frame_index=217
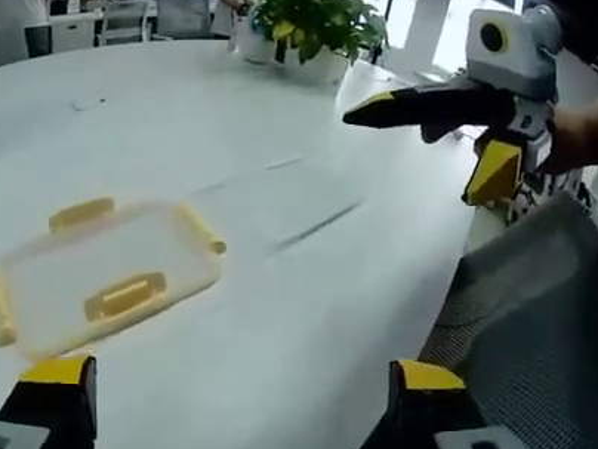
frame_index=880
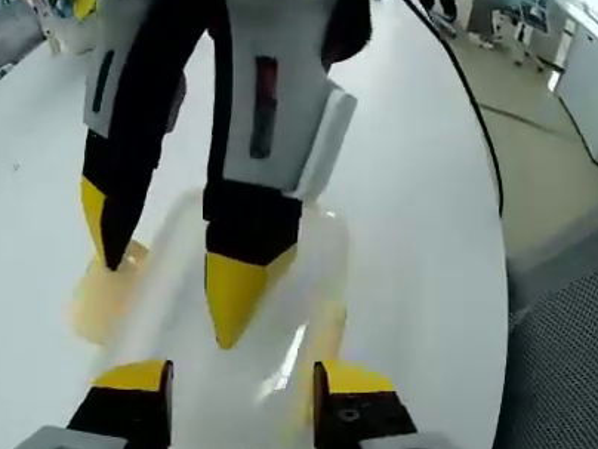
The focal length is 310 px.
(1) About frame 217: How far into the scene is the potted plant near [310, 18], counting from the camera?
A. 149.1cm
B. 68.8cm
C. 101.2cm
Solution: B
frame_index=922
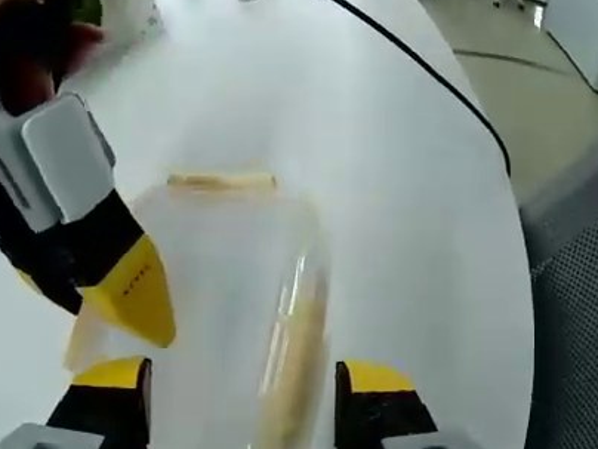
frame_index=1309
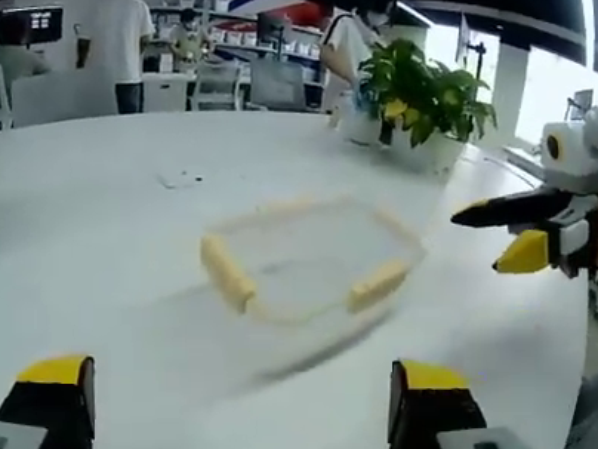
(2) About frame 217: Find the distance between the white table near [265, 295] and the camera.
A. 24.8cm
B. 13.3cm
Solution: A
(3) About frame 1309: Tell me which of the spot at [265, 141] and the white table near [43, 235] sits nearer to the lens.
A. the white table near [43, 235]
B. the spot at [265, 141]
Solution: A
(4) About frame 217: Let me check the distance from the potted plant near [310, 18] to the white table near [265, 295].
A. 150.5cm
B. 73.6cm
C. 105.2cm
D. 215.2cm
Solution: B
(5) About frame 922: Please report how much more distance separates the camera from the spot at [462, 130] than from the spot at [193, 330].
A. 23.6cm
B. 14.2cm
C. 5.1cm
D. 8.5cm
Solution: C
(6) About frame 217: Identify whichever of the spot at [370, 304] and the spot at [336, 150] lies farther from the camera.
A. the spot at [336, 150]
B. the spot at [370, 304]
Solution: A
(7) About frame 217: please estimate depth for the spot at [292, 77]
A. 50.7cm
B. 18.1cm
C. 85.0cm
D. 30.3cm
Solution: C
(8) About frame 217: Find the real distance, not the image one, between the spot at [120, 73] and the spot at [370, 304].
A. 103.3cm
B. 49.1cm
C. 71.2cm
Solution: C
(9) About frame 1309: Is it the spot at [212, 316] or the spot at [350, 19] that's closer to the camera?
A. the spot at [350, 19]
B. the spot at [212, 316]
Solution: B
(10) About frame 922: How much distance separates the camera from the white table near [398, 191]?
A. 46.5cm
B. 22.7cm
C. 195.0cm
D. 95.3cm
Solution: B
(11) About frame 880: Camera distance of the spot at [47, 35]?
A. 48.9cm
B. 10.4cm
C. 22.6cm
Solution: A
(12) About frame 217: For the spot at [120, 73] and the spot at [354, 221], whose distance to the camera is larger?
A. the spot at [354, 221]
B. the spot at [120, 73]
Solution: B
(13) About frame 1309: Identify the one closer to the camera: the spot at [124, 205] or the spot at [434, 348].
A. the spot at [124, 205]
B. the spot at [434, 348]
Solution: B
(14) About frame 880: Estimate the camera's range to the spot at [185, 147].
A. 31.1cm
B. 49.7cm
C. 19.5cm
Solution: A
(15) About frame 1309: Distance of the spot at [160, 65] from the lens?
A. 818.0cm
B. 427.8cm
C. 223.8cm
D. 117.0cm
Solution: B
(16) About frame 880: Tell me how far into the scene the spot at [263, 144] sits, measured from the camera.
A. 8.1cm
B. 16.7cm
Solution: A
